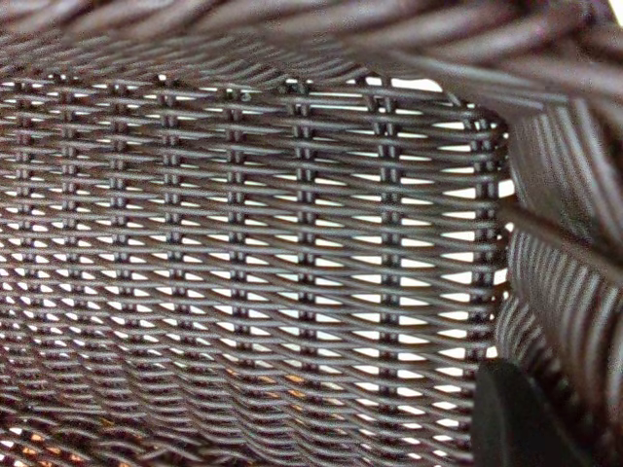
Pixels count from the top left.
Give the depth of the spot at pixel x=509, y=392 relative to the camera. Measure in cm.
about 10.6 centimeters
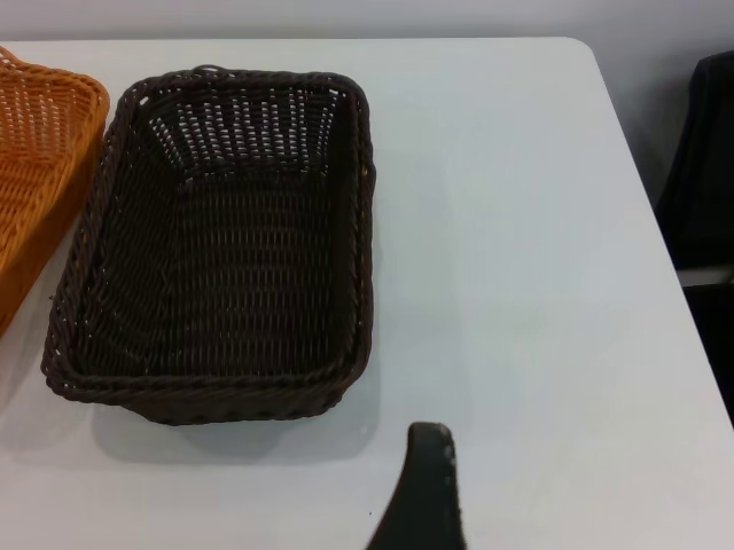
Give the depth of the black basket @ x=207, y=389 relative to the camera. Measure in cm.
about 41.7 centimeters
